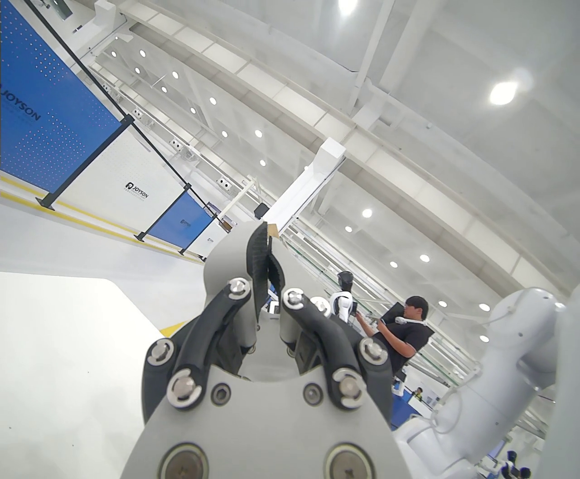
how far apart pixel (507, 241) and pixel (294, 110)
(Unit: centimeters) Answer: 641.1 centimeters
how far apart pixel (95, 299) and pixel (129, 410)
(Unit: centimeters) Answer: 26.8 centimeters
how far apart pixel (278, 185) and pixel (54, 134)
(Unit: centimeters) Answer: 673.2 centimeters
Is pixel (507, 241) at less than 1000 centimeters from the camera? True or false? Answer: true
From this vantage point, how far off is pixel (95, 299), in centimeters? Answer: 48.0 centimeters
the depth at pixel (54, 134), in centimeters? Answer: 158.7 centimeters
